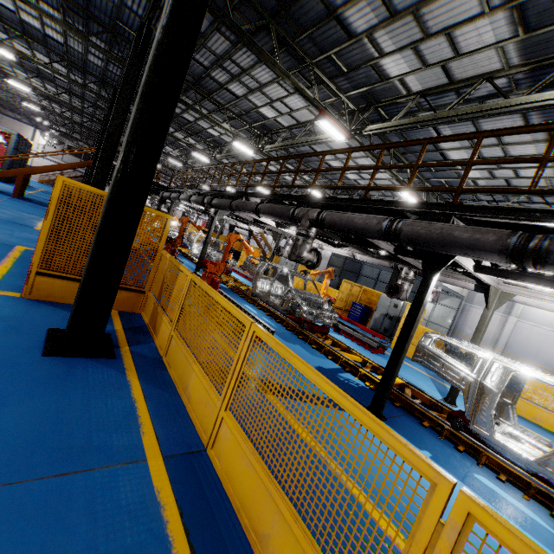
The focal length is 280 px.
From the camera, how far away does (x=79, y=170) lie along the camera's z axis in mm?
41969

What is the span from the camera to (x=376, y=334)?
11.4m

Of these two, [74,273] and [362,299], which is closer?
[74,273]

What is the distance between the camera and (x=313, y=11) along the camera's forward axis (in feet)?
26.2

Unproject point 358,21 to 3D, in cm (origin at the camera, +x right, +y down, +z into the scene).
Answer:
(230, -720, 779)

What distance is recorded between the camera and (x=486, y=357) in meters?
5.16

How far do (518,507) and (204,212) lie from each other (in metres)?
12.6

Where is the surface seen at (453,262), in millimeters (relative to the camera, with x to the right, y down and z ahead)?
(4230, -343, 6652)

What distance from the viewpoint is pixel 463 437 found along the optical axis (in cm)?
521

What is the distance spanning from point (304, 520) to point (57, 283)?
5462 mm

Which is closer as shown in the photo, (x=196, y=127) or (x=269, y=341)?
(x=269, y=341)

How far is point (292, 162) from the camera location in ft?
68.8

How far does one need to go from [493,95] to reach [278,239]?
10165 mm

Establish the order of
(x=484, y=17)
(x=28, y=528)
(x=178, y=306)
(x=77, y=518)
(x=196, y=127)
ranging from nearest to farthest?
(x=28, y=528)
(x=77, y=518)
(x=178, y=306)
(x=484, y=17)
(x=196, y=127)

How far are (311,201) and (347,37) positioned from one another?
5.27 meters

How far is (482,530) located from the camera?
331 centimetres

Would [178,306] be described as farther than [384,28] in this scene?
No

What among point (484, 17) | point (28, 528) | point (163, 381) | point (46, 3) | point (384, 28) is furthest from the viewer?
point (46, 3)

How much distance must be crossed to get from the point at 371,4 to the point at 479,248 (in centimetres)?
739

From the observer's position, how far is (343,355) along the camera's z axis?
767 cm

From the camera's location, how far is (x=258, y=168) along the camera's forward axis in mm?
25828

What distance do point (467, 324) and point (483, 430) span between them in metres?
26.0

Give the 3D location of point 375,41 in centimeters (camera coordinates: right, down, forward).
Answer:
(293, -701, 826)
